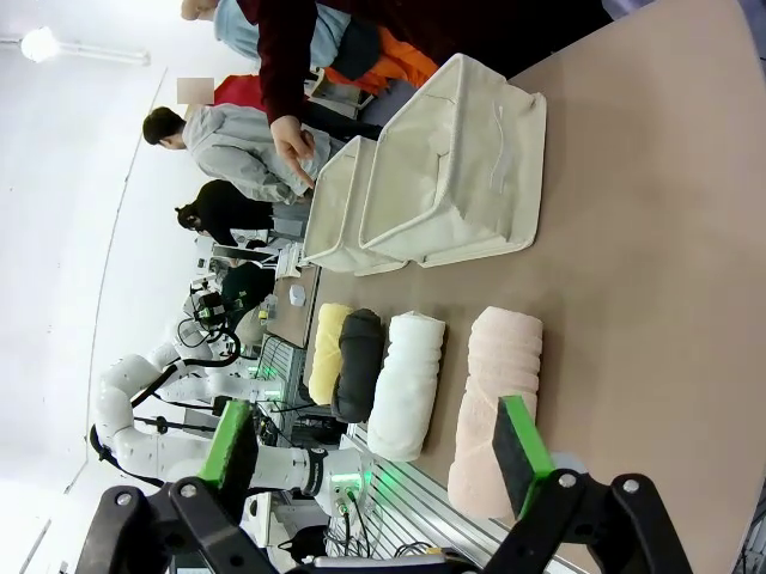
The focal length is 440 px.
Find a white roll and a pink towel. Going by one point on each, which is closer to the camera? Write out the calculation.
White roll: pixel (405, 389), depth ≈ 58.5 cm
Pink towel: pixel (506, 337), depth ≈ 42.7 cm
Depths: 42.7 < 58.5
Answer: pink towel
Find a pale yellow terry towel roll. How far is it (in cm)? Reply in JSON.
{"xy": [326, 358], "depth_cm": 93.9}
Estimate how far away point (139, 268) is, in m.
4.493
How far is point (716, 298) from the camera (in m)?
0.277
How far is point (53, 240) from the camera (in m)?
3.981
